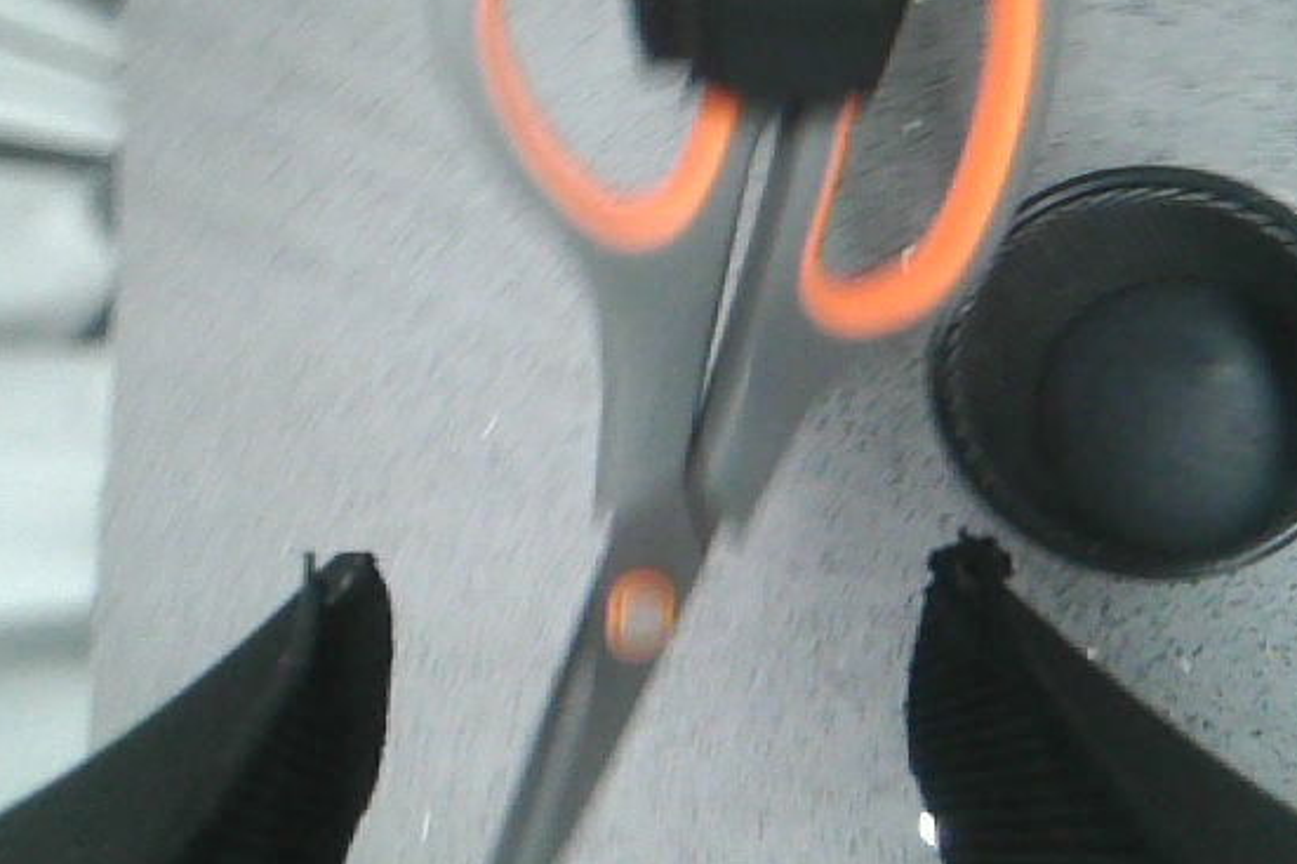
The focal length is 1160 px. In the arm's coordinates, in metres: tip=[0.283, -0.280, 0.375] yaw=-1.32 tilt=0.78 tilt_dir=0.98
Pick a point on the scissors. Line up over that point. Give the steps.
Scissors: at (709, 391)
Where the gripper would land: (1130, 594)
Gap right in the picture ≈ -0.011 m
Gap up in the picture ≈ 0.030 m
Picture right, in the arm's axes = (cos(yaw), sin(yaw)) = (cos(-1.32), sin(-1.32)) = (0.248, -0.969)
Picture up, in the arm's axes = (-sin(yaw), cos(yaw)) = (0.969, 0.248)
Move = gap right × picture right + gap up × picture up = -0.011 × (0.248, -0.969) + 0.030 × (0.969, 0.248) = (0.026, 0.018) m
New position = tip + move = (0.283, -0.280) + (0.026, 0.018) = (0.309, -0.262) m
Distance to move = √(0.026² + 0.018²) = 0.032 m
Lined up already (within 0.02 m)? 0.032 ≥ 0.02, so no
